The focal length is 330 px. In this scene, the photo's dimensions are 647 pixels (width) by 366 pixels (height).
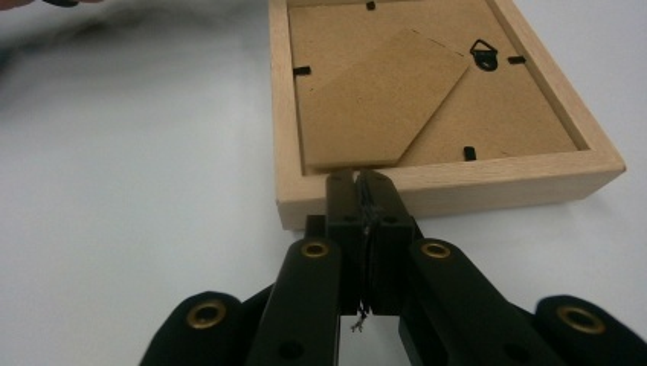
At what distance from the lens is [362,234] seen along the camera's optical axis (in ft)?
0.240

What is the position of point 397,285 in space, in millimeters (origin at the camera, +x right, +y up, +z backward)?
(17, -23, -75)

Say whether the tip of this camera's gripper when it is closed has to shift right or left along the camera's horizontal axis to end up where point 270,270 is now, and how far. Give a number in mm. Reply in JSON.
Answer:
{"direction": "left", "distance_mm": 28}

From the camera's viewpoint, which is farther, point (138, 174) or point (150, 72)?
point (150, 72)

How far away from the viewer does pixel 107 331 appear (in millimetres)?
112

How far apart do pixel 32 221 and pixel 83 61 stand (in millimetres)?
96

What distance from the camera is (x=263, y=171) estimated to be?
14.5 centimetres

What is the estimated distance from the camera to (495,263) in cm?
12.5

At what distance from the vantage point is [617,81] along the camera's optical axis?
0.175 metres

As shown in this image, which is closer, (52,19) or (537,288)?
(537,288)

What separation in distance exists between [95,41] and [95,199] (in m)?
0.107

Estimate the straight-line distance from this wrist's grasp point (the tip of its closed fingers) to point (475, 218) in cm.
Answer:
5.8

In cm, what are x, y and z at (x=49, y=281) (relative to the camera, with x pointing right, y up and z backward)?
(-10.0, -3.6, -12.1)

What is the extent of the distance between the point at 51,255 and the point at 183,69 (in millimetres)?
107

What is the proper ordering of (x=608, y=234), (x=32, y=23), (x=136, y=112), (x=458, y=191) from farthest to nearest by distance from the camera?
(x=32, y=23), (x=136, y=112), (x=608, y=234), (x=458, y=191)

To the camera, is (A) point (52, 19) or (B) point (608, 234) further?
(A) point (52, 19)

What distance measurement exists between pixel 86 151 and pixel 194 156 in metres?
0.050

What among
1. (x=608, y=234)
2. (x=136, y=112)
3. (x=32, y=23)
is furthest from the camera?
(x=32, y=23)

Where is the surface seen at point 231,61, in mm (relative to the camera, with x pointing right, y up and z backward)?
(-50, 66, -181)

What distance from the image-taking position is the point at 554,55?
0.609ft

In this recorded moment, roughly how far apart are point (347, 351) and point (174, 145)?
11.4cm

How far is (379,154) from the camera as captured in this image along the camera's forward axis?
106mm

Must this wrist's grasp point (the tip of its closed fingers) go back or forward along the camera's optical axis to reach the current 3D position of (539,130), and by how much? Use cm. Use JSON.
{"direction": "forward", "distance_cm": 2.4}

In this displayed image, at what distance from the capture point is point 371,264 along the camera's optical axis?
0.076 m

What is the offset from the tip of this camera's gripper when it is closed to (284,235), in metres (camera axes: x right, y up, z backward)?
(-0.024, -0.014, -0.018)

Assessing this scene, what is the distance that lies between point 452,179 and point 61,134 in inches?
6.76

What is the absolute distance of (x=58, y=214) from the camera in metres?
0.134
